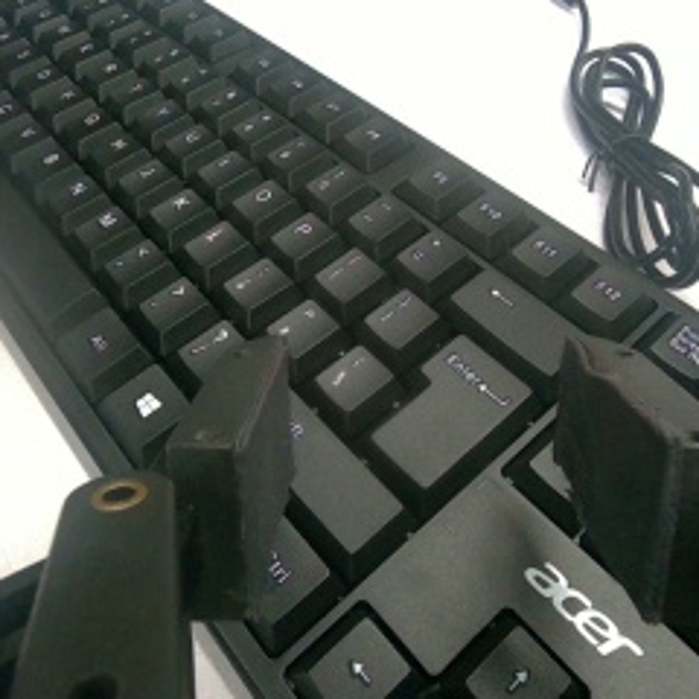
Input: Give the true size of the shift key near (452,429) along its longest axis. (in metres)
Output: 0.035 metres.
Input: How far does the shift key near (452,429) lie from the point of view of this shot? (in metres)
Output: 0.133 metres.
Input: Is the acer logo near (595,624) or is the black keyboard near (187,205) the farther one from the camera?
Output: The black keyboard.
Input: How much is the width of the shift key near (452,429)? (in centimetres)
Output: 2.0 centimetres.
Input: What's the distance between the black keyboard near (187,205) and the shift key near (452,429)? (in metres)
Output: 0.099 metres.
